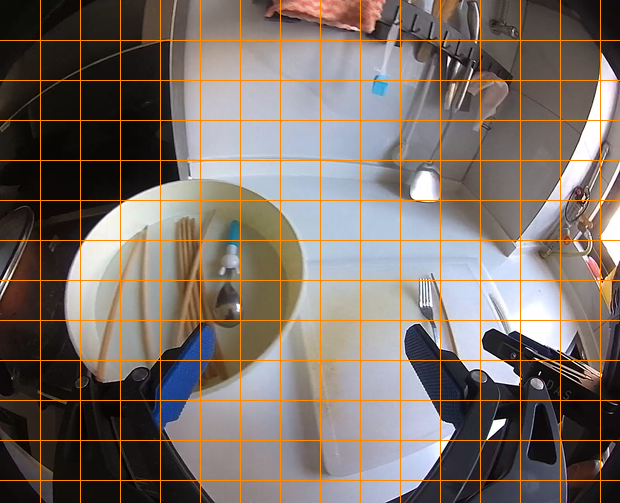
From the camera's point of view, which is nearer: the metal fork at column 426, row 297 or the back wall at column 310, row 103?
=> the metal fork
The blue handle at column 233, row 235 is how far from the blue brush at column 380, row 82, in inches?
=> 13.9 in
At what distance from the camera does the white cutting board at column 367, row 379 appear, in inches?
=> 9.3 in
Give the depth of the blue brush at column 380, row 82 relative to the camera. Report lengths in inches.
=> 12.5 in
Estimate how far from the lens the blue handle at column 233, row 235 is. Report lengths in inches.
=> 12.0 in
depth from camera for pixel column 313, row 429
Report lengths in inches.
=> 7.8 in
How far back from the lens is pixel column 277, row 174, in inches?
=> 19.1 in
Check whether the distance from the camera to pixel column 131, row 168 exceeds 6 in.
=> yes
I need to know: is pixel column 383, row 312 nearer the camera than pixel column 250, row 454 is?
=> no
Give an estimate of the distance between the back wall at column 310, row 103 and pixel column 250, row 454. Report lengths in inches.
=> 21.4 in
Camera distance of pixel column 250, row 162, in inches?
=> 17.8 in
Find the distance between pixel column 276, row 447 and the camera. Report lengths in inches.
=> 7.1 in
